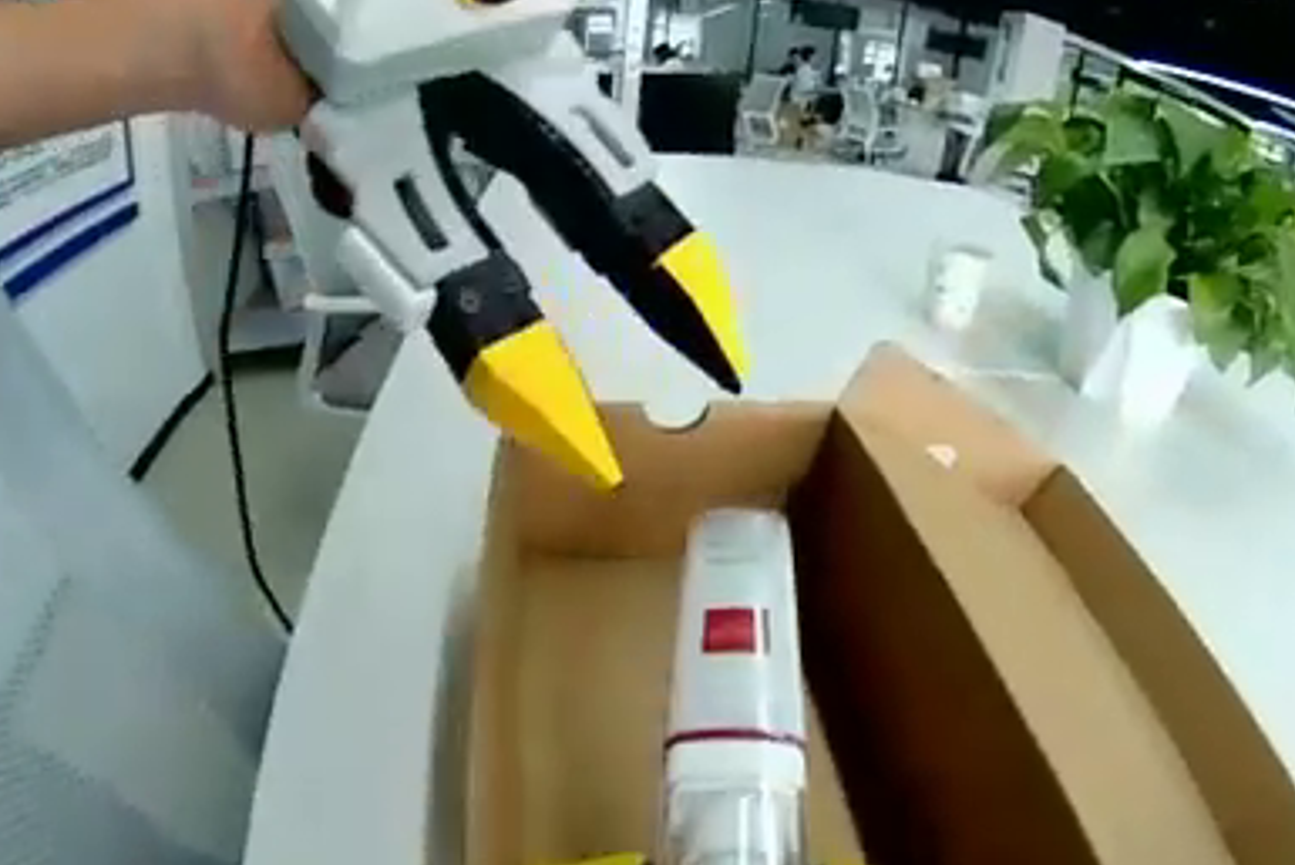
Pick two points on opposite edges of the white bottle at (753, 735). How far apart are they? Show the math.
Actual span ≈ 2.6 cm
Edges: (667, 735), (802, 735)
Apparent span = 802 - 667 = 135 px
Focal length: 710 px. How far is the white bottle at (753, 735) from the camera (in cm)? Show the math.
Depth = focal length · actual span / apparent span = 710 · 2.6 / 135 = 13.7 cm
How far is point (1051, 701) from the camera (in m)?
0.212
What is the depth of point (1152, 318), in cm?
53.4
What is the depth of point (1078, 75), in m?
4.755
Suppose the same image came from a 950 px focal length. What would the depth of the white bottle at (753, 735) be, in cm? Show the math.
Depth = focal length · actual span / apparent span = 950 · 2.6 / 135 = 18.3 cm
